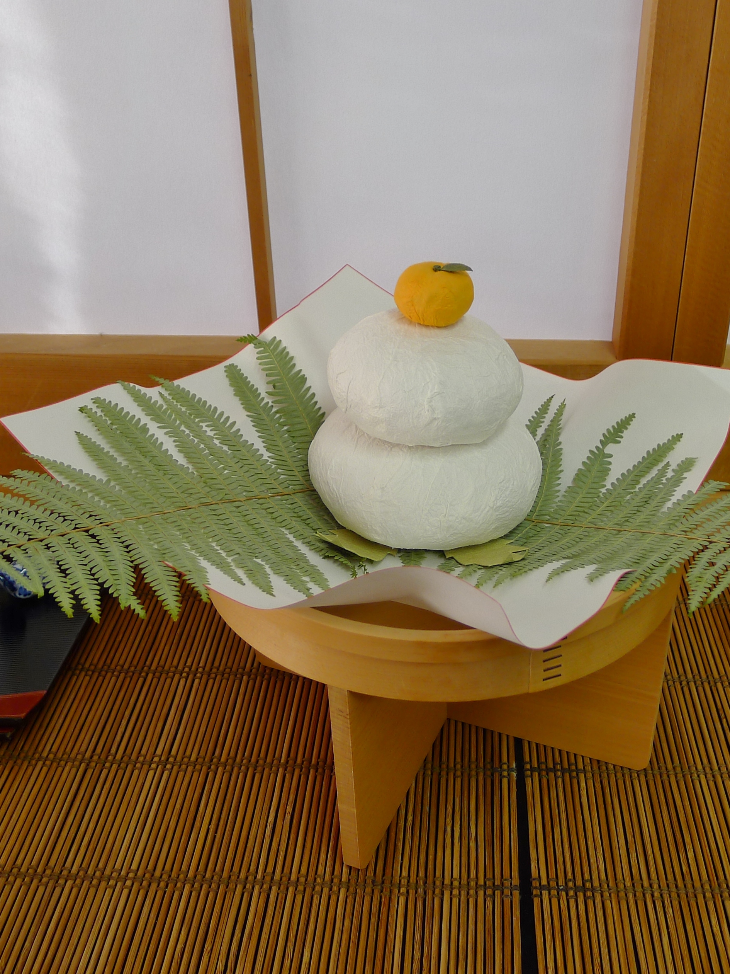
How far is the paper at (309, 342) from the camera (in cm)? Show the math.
Edges: (1, 418), (617, 581)
True size ~ 28.0 cm
Apparent size = sqrt((617 - 1)**2 + (581 - 418)**2) = 637 px
Focal length ~ 970 px
Depth = focal length * true size / apparent size = 970 * 28.0 / 637 = 42.6 cm
